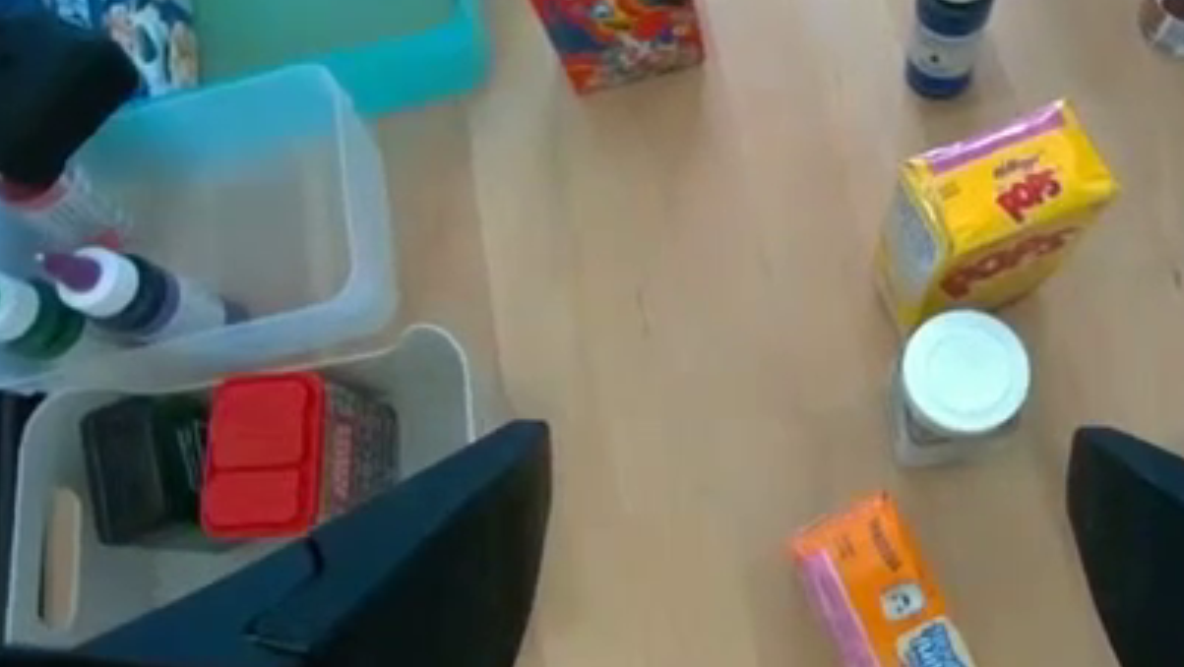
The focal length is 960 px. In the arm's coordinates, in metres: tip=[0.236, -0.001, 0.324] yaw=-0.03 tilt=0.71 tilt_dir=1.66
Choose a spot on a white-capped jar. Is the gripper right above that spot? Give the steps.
White-capped jar: at (961, 376)
Where the gripper would land: (819, 584)
Gap right in the image ≈ 0.052 m
Gap up in the image ≈ 0.072 m
Image right, in the arm's axes = (cos(yaw), sin(yaw)) = (cos(-0.03), sin(-0.03)) = (1.000, -0.030)
Image up, in the arm's axes = (-sin(yaw), cos(yaw)) = (0.030, 1.000)
Move = gap right × image right + gap up × image up = 0.052 × (1.000, -0.030) + 0.072 × (0.030, 1.000) = (0.054, 0.070) m
Target = tip + move = (0.236, -0.001) + (0.054, 0.070) = (0.290, 0.069) m
Length of the move = √(0.054² + 0.070²) = 0.088 m
Lined up (within 0.02 m)? 0.088 ≥ 0.02, so no
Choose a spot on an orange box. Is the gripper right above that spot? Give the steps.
Orange box: at (869, 582)
Where the gripper would land: (819, 584)
Gap right in the image ≈ 0.016 m
Gap up in the image ≈ 0.000 m
Image right, in the arm's axes = (cos(yaw), sin(yaw)) = (cos(-0.03), sin(-0.03)) = (1.000, -0.030)
Image up, in the arm's axes = (-sin(yaw), cos(yaw)) = (0.030, 1.000)
Move = gap right × image right + gap up × image up = 0.016 × (1.000, -0.030) + 0.000 × (0.030, 1.000) = (0.016, 0.000) m
Target = tip + move = (0.236, -0.001) + (0.016, 0.000) = (0.252, -0.001) m
Length of the move = √(0.016² + 0.000²) = 0.016 m
Lined up (within 0.02 m)? 0.016 < 0.02, so yes
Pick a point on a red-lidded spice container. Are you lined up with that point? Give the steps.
Red-lidded spice container: at (305, 435)
Where the gripper would land: (819, 584)
Gap right in the image ≈ -0.205 m
Gap up in the image ≈ 0.061 m
Image right, in the arm's axes = (cos(yaw), sin(yaw)) = (cos(-0.03), sin(-0.03)) = (1.000, -0.030)
Image up, in the arm's axes = (-sin(yaw), cos(yaw)) = (0.030, 1.000)
Move = gap right × image right + gap up × image up = -0.205 × (1.000, -0.030) + 0.061 × (0.030, 1.000) = (-0.203, 0.067) m
Target = tip + move = (0.236, -0.001) + (-0.203, 0.067) = (0.033, 0.066) m
Length of the move = √((-0.203)² + 0.067²) = 0.214 m
Lined up (within 0.02 m)? 0.214 ≥ 0.02, so no
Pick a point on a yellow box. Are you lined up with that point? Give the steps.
Yellow box: at (999, 196)
Where the gripper would land: (819, 584)
Gap right in the image ≈ 0.068 m
Gap up in the image ≈ 0.132 m
Image right, in the arm's axes = (cos(yaw), sin(yaw)) = (cos(-0.03), sin(-0.03)) = (1.000, -0.030)
Image up, in the arm's axes = (-sin(yaw), cos(yaw)) = (0.030, 1.000)
Move = gap right × image right + gap up × image up = 0.068 × (1.000, -0.030) + 0.132 × (0.030, 1.000) = (0.072, 0.130) m
Target = tip + move = (0.236, -0.001) + (0.072, 0.130) = (0.308, 0.129) m
Length of the move = √(0.072² + 0.130²) = 0.149 m
Lined up (within 0.02 m)? 0.149 ≥ 0.02, so no
